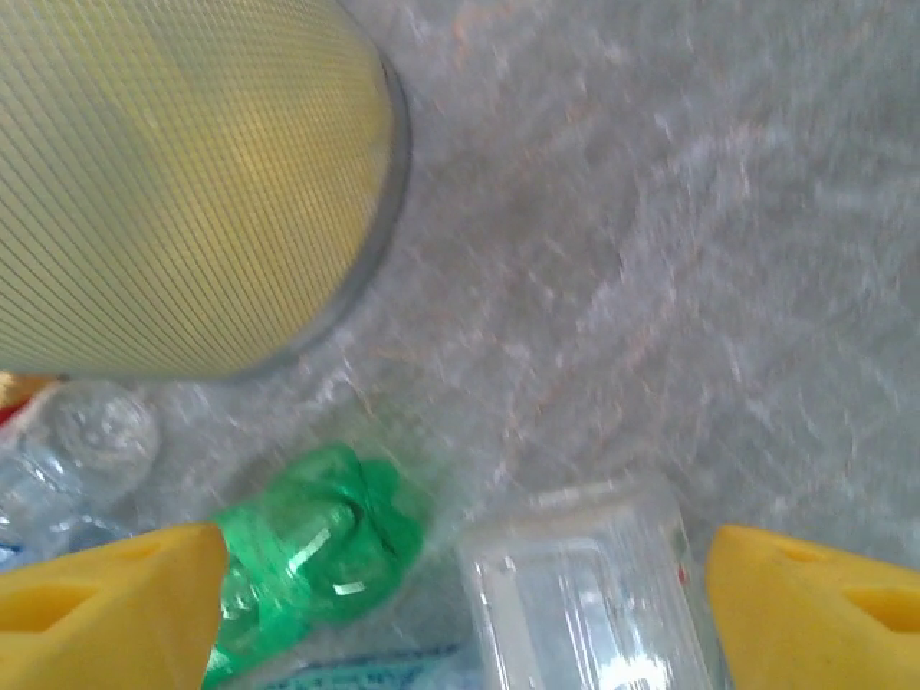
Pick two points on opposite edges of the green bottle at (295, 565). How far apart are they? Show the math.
Physical size ≈ 5.1 cm
Endpoints: (251, 499), (332, 621)
Size in the image = √((332 - 251)² + (621 - 499)²) = 146 px
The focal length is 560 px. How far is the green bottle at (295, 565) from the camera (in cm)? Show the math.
Depth = focal length × physical size / size in the image = 560 × 5.1 / 146 = 19.6 cm
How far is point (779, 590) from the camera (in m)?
0.074
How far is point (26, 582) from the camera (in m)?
0.070
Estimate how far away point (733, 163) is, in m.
0.203
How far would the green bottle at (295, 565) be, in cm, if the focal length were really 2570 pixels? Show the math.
Depth = focal length × physical size / size in the image = 2570 × 5.1 / 146 = 89.8 cm
